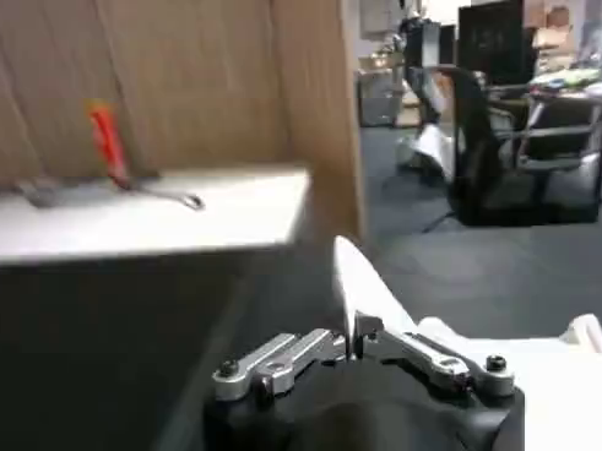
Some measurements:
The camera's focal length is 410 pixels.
The point at (358, 212) closer than the T-shirt at (579, 381)? Answer: no
What is the distance between the camera and the point at (20, 223)? Answer: 95.0cm
What's the distance from my viewpoint to the point at (155, 344)? Answer: 44.3cm
Which has the lower depth value, the point at (308, 260) or the point at (3, 72)? Answer: the point at (308, 260)
